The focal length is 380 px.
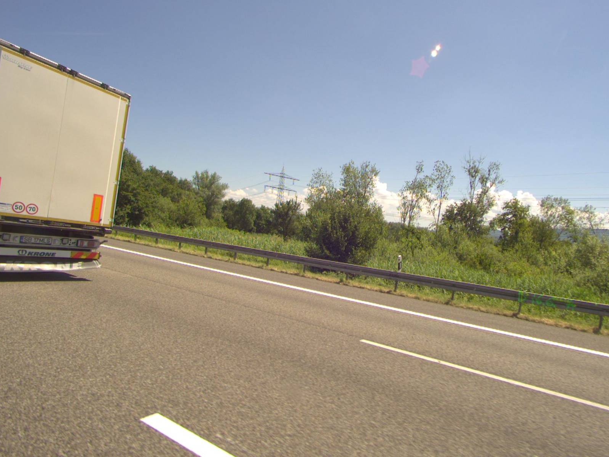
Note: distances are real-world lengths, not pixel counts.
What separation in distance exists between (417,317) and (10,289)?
8.09 meters

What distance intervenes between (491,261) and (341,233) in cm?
1521

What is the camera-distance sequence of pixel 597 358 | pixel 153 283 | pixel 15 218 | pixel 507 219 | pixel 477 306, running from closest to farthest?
pixel 15 218, pixel 597 358, pixel 153 283, pixel 477 306, pixel 507 219

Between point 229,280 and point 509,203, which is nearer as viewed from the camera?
point 229,280

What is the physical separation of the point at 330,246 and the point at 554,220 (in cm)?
3605

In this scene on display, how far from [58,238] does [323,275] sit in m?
10.5

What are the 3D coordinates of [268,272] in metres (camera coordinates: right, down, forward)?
(-1.46, 1.69, 15.26)

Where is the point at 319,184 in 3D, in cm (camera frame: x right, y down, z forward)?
(177, -516, 4540)

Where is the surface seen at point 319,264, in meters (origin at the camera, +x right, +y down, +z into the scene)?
(0.61, 1.37, 14.84)

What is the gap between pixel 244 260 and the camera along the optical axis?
19.3 meters

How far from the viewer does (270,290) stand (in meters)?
10.3

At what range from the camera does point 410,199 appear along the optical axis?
47.1 m

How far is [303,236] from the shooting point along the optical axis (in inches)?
1547

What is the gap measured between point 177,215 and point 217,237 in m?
36.2

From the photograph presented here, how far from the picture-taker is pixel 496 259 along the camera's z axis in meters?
27.8

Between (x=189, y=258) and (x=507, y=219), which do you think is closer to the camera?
(x=189, y=258)

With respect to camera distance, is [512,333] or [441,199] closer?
[512,333]

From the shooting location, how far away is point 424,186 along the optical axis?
4665 cm

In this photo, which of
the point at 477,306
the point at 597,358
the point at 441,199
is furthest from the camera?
the point at 441,199

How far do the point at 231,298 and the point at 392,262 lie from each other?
15.1 meters

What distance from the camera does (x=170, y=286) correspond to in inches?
353

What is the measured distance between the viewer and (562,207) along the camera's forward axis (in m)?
39.5

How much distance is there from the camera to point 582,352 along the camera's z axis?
7.07m
